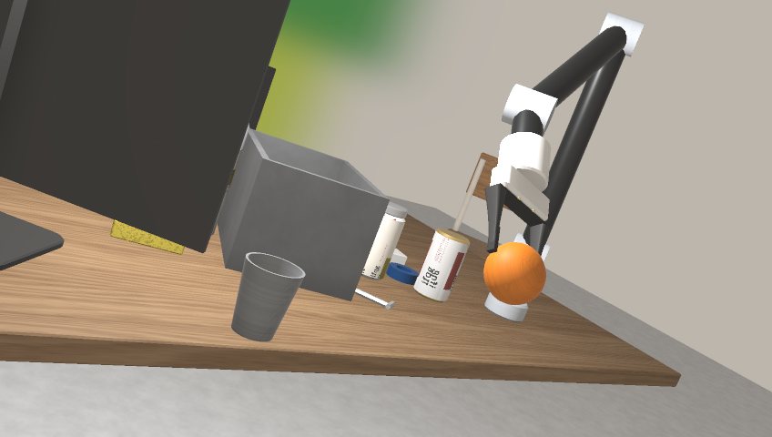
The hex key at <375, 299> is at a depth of 114.6cm.
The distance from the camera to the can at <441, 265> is 127.5cm.
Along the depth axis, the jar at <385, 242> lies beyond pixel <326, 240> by 18.7cm.
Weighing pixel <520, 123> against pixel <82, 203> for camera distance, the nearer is pixel <82, 203>.
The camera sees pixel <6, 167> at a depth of 80.1cm.
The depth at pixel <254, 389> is 214.2cm.
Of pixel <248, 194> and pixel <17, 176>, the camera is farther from pixel <248, 194>.
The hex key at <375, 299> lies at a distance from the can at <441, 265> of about 17.9cm.
